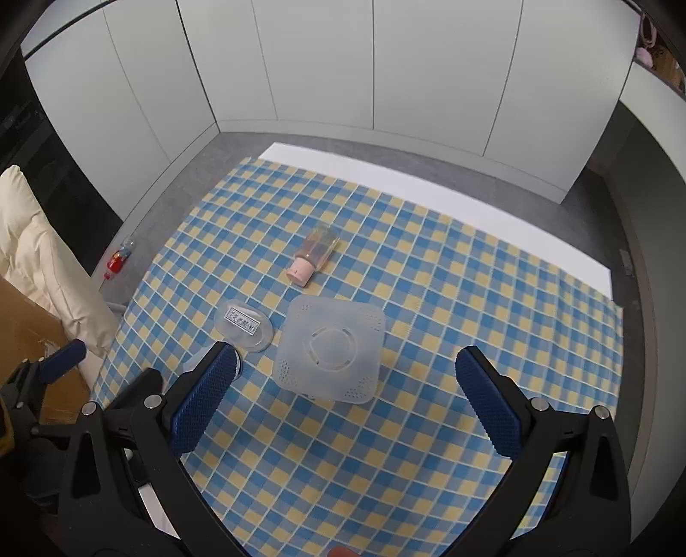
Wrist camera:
<question>What's the camera's distance to the pink cap at [301, 271]? Measure in centimetres. No need to be exact. Write numbers in words.</question>
<answer>Twenty-three centimetres.</answer>
<question>Compared with pixel [441, 241], is the translucent square perforated lid at [330, 349] farther from the camera?</question>
<answer>No.</answer>
<question>quick q: the label at [245, 326] farther from cam than pixel [521, 227]?</question>
<answer>No.</answer>
<question>Pixel [256, 386] nearer to the lens than pixel [401, 121]?</question>
<answer>Yes.</answer>
<question>Depth reading at pixel [430, 221]? Measure in centimetres. No need to be exact. Write numbers in words.</question>
<answer>Twenty-seven centimetres.</answer>
<question>Give me the range from the camera to pixel [361, 244]. Measure in centimetres. No need to be exact. Write numbers in words.</question>
<answer>Twenty-seven centimetres.</answer>
<question>Guess how far pixel [532, 285] is from the lens. Measure in centimetres. No need to be exact. Write numbers in words.</question>
<answer>Twenty-three centimetres.</answer>
<question>What distance separates the label at [245, 326] from pixel [532, 285]? Measure in centimetres. No need to be exact. Write numbers in words.</question>
<answer>Twenty-nine centimetres.</answer>
